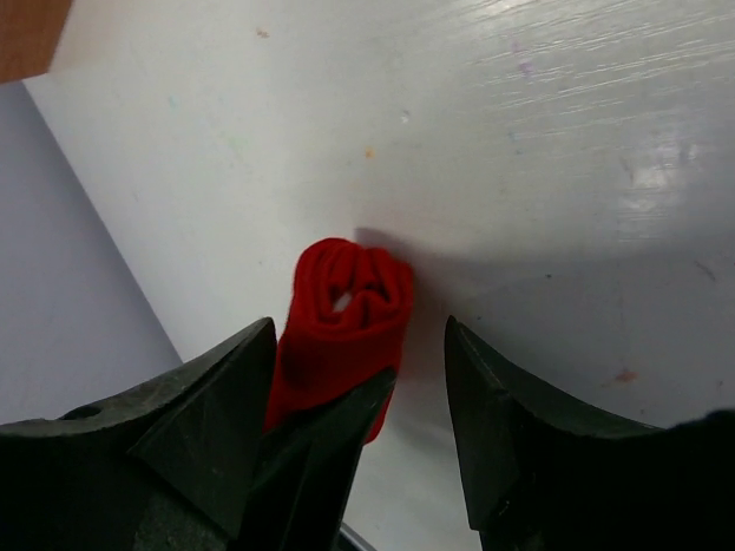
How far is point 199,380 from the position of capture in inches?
3.74

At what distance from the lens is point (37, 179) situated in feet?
1.801

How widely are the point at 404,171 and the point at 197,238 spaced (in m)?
0.221

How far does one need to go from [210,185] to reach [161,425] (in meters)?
0.200

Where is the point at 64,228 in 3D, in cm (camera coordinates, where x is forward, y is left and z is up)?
(57.1, 37.3, 5.8)

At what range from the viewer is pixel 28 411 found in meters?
0.570

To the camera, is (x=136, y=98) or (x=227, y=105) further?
(x=136, y=98)

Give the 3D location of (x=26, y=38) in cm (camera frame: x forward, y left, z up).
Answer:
(30.1, 22.1, 15.4)

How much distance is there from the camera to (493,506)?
0.086 meters

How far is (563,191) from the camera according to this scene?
100mm

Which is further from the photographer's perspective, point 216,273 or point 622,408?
point 216,273

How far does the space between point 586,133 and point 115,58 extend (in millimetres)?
273

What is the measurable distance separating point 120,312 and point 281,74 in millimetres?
565

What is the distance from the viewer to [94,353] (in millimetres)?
607

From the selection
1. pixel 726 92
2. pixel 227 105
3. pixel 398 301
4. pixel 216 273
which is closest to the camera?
pixel 726 92

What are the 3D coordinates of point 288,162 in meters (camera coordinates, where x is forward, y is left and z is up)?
(0.180, 0.031, 0.044)

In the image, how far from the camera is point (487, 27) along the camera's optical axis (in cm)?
9.5

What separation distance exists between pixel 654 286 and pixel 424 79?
0.070m

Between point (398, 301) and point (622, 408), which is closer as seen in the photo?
point (622, 408)

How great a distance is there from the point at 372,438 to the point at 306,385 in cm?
5.6

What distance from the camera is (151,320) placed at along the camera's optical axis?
0.645 m

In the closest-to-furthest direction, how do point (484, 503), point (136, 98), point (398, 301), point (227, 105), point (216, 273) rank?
1. point (484, 503)
2. point (398, 301)
3. point (227, 105)
4. point (136, 98)
5. point (216, 273)

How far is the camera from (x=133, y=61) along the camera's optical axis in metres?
0.245
